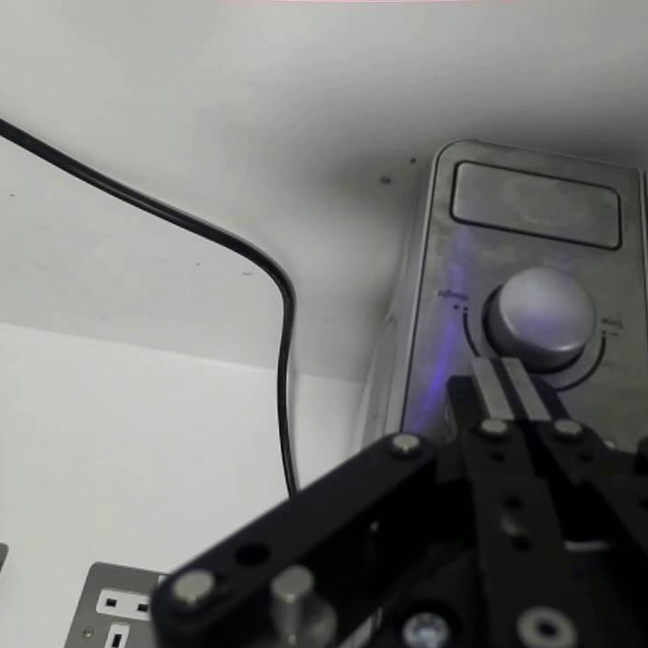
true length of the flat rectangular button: 0.06 meters
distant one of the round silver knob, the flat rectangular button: The flat rectangular button
